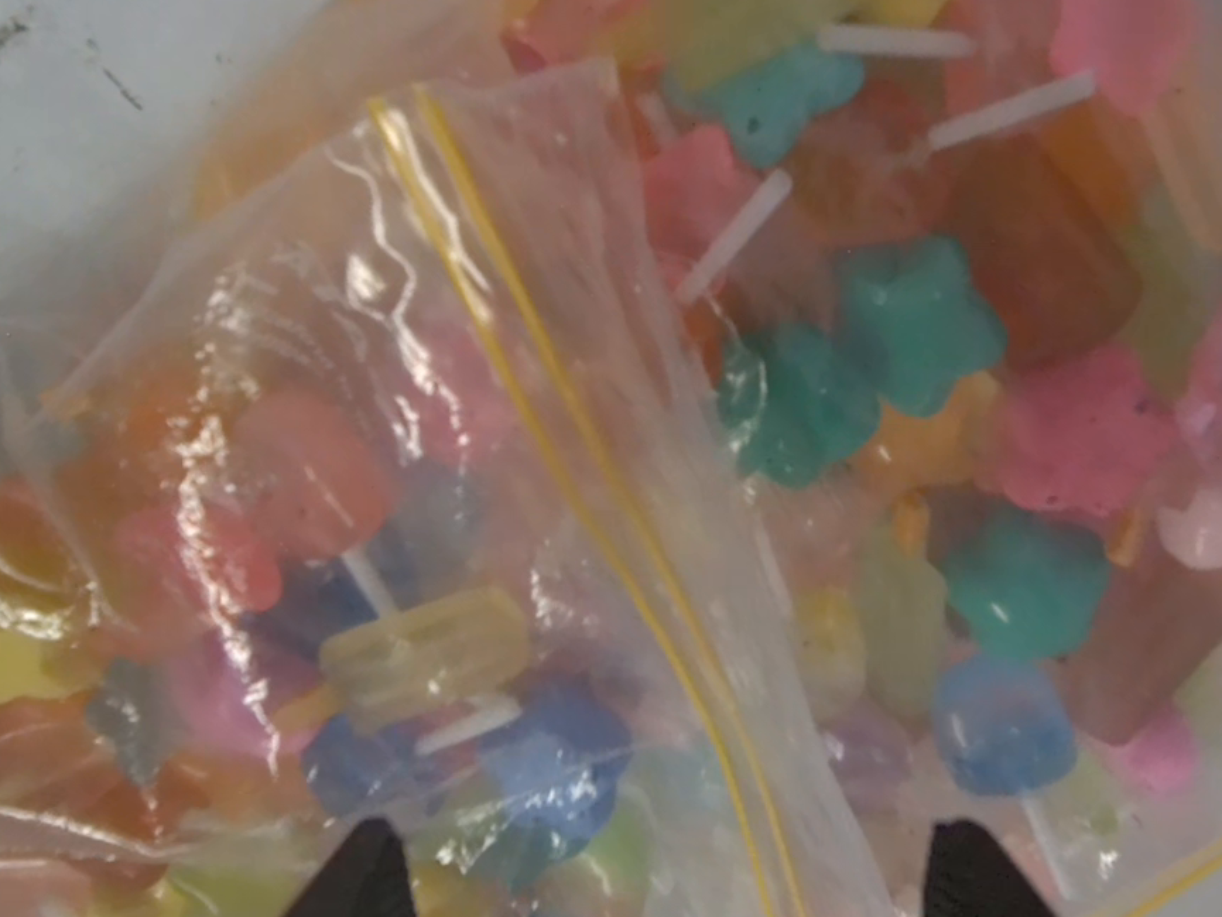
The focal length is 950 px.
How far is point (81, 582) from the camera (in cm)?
13.0
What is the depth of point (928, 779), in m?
0.15
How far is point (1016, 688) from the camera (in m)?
0.14
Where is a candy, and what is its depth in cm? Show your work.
Position in the image: (300, 454)
Edge pixels: (264, 394), (357, 546)
Size in pixels = √((357 − 264)² + (546 − 394)²) = 178 px
Actual size ≈ 2.3 cm
Distance from the camera = focal length × actual size / size in pixels = 950 × 2.3 / 178 = 12.3 cm
